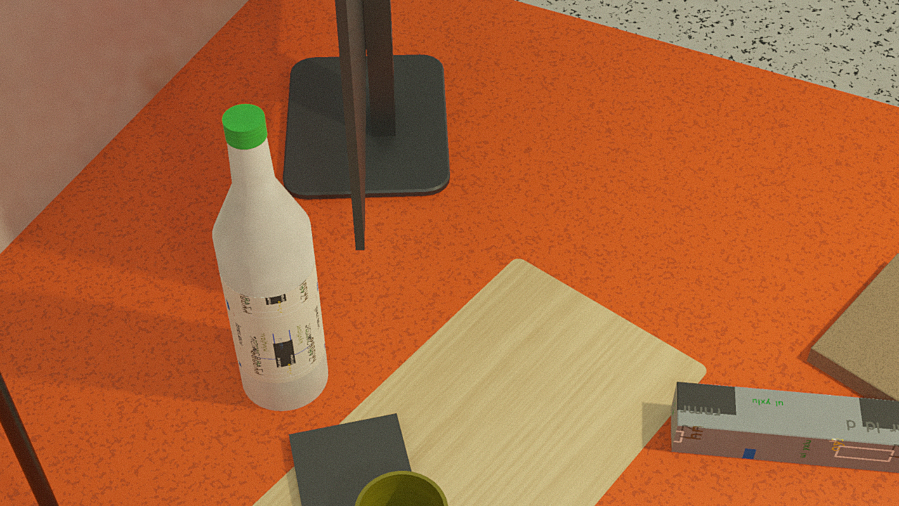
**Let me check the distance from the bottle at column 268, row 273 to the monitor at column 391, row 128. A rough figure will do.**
385 mm

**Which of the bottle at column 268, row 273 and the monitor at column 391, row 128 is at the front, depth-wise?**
the bottle

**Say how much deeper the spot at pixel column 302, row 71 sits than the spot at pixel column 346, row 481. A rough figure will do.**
356 mm

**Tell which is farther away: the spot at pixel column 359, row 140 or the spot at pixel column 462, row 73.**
the spot at pixel column 462, row 73

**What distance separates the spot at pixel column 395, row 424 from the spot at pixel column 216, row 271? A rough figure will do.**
253 mm

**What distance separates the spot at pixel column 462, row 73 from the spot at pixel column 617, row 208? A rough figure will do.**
261 mm

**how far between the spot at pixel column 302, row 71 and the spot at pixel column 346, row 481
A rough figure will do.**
532 mm

